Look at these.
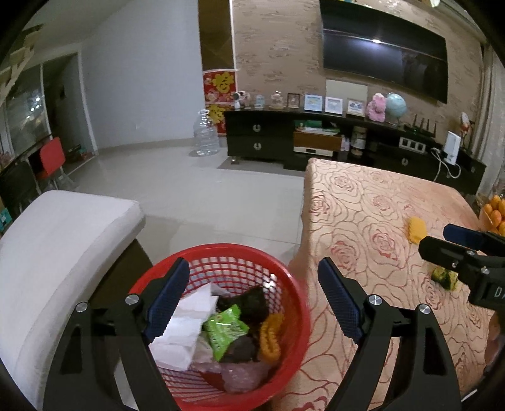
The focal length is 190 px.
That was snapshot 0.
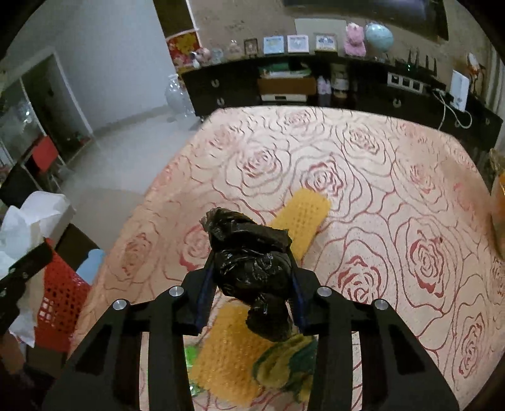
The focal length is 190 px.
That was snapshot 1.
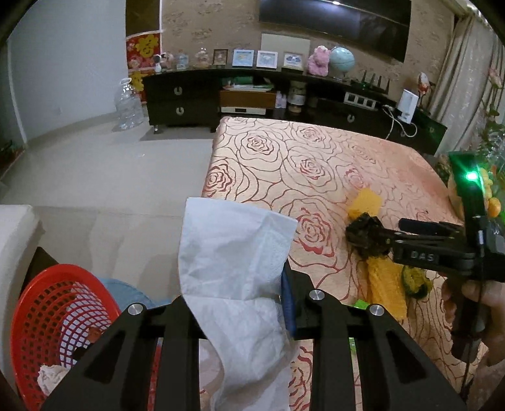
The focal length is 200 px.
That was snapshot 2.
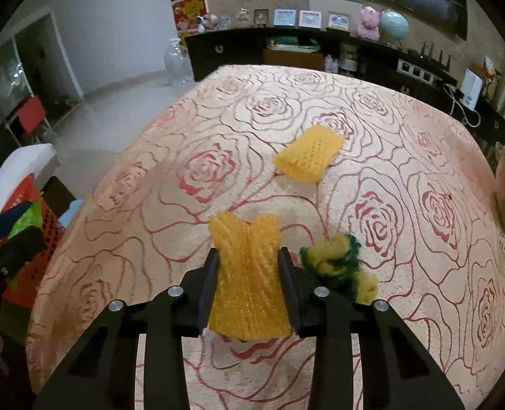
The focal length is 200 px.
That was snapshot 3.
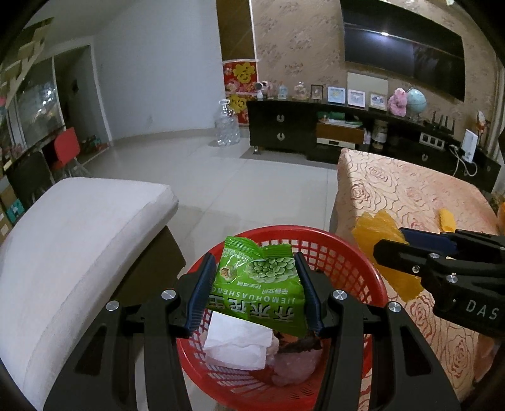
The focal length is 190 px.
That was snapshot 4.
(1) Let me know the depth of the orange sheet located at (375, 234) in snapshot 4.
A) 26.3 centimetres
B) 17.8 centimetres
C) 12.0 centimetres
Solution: C) 12.0 centimetres
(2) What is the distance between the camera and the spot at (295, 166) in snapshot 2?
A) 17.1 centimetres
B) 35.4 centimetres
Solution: B) 35.4 centimetres
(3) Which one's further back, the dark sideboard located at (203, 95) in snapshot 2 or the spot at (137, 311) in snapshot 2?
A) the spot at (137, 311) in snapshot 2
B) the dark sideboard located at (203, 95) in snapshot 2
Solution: B) the dark sideboard located at (203, 95) in snapshot 2
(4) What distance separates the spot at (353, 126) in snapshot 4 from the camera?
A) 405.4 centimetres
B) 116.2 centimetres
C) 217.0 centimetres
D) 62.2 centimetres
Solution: B) 116.2 centimetres
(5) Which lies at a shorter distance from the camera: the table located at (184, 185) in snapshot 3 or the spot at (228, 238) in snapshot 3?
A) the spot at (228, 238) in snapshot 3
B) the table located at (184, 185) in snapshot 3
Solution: A) the spot at (228, 238) in snapshot 3
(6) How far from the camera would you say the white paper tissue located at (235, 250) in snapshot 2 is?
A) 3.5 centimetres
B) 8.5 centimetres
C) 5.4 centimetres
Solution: B) 8.5 centimetres
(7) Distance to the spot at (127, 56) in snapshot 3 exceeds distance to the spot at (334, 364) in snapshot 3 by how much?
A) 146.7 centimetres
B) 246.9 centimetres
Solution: A) 146.7 centimetres
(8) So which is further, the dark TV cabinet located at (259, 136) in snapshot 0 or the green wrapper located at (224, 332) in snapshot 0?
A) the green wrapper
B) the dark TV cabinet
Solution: B) the dark TV cabinet
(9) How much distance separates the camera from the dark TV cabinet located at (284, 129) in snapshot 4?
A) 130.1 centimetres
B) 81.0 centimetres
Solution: A) 130.1 centimetres
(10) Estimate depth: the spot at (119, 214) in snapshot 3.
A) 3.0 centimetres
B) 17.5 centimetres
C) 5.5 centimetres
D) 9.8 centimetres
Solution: B) 17.5 centimetres
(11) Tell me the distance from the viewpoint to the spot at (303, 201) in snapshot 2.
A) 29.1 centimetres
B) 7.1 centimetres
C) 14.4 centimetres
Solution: A) 29.1 centimetres
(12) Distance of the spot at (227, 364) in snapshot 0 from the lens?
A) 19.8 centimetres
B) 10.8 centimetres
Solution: A) 19.8 centimetres
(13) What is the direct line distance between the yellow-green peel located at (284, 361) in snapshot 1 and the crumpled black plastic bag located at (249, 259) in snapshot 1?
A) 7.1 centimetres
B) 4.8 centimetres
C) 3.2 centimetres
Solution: A) 7.1 centimetres
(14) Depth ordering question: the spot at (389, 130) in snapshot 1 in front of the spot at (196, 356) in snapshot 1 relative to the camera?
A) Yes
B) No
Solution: B) No
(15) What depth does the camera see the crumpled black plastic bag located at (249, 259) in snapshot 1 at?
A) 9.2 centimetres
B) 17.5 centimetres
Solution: A) 9.2 centimetres
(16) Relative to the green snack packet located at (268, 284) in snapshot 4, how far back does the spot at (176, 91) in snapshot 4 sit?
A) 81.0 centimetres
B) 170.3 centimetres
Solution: B) 170.3 centimetres
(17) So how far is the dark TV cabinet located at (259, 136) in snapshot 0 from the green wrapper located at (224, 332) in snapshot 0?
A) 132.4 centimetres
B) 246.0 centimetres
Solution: A) 132.4 centimetres
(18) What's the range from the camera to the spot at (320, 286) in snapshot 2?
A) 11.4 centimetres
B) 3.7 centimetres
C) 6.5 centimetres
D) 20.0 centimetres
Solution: D) 20.0 centimetres
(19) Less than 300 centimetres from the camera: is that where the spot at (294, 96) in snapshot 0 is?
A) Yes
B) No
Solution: A) Yes
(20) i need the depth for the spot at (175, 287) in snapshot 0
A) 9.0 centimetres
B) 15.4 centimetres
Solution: A) 9.0 centimetres
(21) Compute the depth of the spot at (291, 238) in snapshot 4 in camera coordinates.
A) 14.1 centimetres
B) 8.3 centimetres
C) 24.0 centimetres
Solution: C) 24.0 centimetres
